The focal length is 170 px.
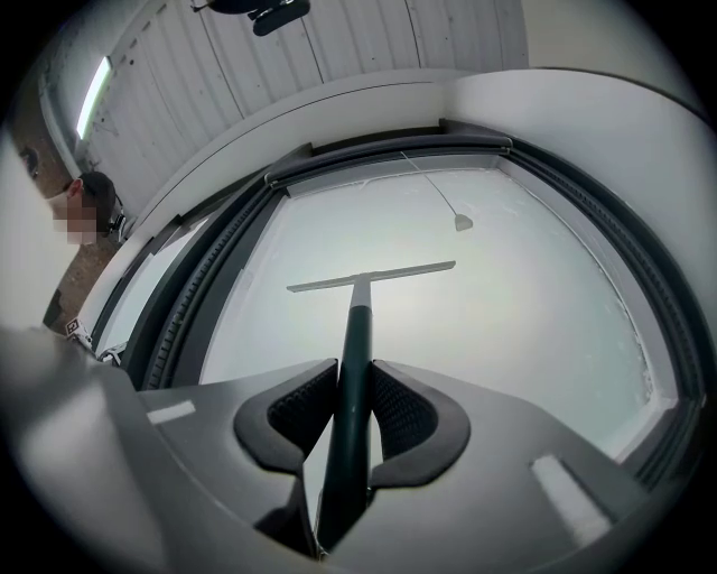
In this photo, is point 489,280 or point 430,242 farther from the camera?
point 430,242

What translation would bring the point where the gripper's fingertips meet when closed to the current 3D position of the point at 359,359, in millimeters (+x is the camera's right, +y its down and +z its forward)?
(7, -1, 1)

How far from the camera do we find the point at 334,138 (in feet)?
2.999

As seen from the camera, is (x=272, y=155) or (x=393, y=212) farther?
(x=272, y=155)

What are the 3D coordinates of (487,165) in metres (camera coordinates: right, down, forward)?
(0.424, -0.382, 0.415)

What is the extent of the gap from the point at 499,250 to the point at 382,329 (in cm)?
23.3

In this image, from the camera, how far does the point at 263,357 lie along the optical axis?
20.9 centimetres

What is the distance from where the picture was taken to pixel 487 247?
9.54 inches

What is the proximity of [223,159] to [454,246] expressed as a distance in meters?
1.659

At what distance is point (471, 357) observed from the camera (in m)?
0.157

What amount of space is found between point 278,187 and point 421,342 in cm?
57.7

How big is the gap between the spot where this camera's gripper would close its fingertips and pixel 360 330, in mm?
24

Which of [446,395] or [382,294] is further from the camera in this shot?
[382,294]

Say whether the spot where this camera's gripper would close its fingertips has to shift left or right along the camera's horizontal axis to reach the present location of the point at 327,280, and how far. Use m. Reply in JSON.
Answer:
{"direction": "left", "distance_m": 0.044}

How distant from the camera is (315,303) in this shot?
248 mm

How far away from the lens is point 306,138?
0.907 meters

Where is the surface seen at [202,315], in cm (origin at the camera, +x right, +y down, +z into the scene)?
(-26.8, 5.9, 22.5)

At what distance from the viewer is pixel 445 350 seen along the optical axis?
170 millimetres

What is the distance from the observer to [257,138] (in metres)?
0.871

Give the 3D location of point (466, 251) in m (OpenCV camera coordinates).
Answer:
(0.173, -0.048, 0.246)

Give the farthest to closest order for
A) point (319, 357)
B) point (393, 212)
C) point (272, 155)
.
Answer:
point (272, 155) > point (393, 212) > point (319, 357)

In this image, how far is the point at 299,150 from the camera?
0.765 metres

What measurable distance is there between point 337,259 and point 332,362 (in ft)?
0.710

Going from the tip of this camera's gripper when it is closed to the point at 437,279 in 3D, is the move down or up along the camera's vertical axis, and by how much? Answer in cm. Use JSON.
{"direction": "up", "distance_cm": 5.5}

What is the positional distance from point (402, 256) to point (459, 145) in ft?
1.432

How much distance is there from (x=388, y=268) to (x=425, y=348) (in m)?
0.129

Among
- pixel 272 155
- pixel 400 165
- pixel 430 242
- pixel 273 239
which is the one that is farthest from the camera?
pixel 272 155
